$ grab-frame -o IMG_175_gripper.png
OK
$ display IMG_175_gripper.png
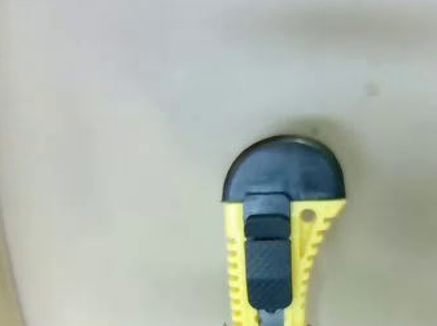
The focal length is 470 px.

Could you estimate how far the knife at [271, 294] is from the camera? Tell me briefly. Maybe 141mm.
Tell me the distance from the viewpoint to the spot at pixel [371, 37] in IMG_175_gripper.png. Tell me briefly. The spot at pixel [371, 37] in IMG_175_gripper.png sits about 160mm away.
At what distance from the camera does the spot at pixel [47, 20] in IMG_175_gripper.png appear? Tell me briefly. I'd say 183mm.
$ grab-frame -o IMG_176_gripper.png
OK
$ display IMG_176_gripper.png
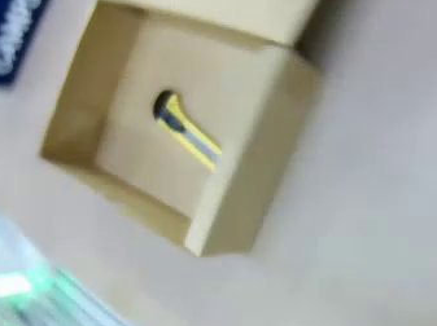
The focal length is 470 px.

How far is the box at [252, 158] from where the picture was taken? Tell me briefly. 376mm.
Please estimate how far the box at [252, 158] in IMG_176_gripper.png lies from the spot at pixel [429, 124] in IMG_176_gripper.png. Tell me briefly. It comes to 152mm.
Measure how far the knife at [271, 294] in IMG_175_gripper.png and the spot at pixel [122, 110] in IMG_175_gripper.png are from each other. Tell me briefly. Somewhere around 95mm.
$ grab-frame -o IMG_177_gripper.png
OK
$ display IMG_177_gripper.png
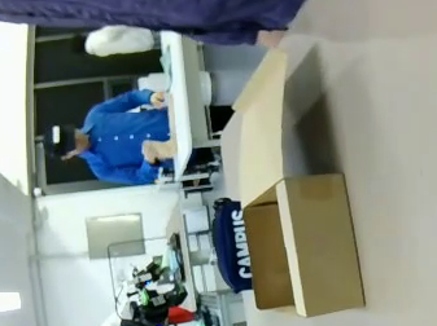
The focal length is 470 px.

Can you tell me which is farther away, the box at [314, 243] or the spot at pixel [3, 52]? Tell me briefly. The farther one is the spot at pixel [3, 52].
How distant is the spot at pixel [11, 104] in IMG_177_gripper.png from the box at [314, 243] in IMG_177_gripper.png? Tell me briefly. The distance is about 6751mm.
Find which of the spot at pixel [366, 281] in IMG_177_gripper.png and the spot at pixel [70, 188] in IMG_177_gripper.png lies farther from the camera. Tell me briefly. Farther: the spot at pixel [70, 188] in IMG_177_gripper.png
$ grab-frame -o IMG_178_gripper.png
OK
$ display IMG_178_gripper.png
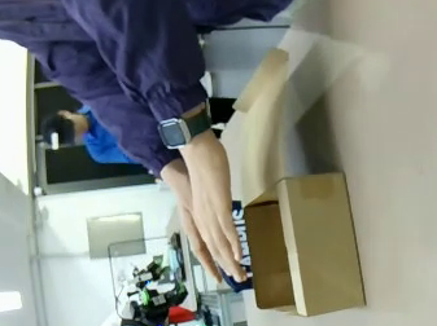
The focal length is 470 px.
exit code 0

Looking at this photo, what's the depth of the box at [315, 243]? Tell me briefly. That's 582mm.
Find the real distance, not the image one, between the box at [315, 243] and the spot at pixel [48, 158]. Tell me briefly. 6457mm
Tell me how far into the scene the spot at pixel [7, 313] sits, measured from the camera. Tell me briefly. It's 4407mm away.
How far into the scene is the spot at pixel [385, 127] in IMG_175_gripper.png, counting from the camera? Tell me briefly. The camera is 167mm from the spot at pixel [385, 127] in IMG_175_gripper.png.
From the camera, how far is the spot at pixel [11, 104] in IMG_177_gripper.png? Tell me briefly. Its depth is about 6462mm.
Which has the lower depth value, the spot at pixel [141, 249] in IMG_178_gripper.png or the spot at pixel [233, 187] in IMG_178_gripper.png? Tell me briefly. The spot at pixel [233, 187] in IMG_178_gripper.png, by the look of it.
